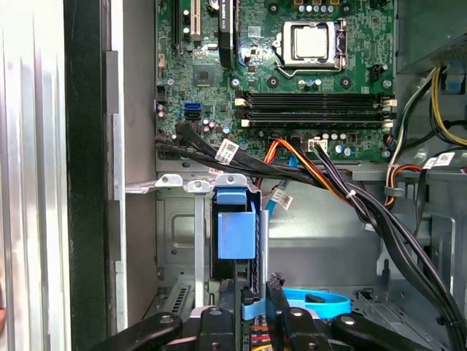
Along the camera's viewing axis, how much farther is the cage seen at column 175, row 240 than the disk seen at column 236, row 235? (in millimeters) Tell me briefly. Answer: About 155 mm.
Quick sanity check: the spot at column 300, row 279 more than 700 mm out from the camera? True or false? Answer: false
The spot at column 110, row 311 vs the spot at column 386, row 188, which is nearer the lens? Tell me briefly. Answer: That would be the spot at column 110, row 311.
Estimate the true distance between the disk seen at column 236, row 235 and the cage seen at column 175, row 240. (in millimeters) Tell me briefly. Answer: That's roughly 172 mm.
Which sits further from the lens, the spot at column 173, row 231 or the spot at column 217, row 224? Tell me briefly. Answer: The spot at column 173, row 231 is further.
